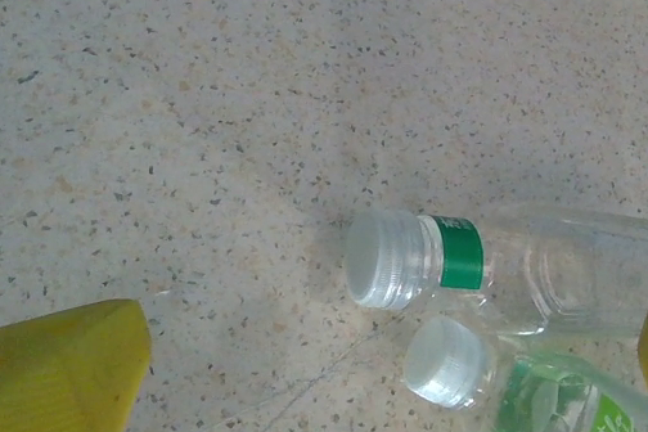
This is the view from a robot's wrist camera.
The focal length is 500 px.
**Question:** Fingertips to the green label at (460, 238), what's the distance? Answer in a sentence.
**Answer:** It measures 0.115 meters.

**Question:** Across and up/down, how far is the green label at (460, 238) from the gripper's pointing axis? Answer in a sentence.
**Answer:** Shift 0.028 meters right and 0.054 meters down.

